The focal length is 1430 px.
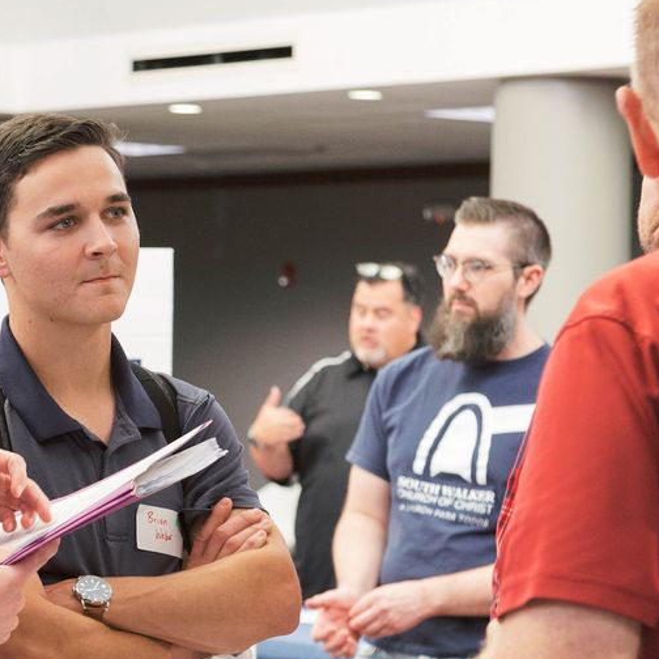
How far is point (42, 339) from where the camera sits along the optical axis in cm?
195

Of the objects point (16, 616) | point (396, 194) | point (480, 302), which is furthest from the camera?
point (396, 194)

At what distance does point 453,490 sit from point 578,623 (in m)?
2.32

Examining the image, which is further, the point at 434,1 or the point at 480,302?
the point at 434,1

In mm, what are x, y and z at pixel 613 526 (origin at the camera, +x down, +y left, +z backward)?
(152, -220, -1106)

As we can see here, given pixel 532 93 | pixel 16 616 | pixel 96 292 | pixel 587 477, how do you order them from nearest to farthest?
pixel 587 477 < pixel 16 616 < pixel 96 292 < pixel 532 93

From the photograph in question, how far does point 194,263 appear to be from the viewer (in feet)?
34.6

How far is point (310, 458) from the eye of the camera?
5538mm

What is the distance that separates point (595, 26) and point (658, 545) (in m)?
5.25

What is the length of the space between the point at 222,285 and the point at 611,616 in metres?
9.40

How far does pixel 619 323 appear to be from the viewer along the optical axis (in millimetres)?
1133

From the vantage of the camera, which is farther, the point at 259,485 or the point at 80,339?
the point at 259,485

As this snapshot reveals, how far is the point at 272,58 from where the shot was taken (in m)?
6.89

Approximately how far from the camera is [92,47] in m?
7.29

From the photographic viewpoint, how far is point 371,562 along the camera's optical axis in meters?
3.67

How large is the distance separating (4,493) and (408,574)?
1945 mm

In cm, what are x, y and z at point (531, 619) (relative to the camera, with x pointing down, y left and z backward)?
(23, -16, -112)

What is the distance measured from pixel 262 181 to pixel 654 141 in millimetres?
9191

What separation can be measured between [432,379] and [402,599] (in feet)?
1.99

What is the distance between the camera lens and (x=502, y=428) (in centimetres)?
340

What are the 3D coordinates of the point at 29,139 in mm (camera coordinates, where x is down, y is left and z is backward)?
(-265, 419, -1988)

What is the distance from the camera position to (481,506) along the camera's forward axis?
133 inches

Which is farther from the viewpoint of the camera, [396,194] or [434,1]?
[396,194]
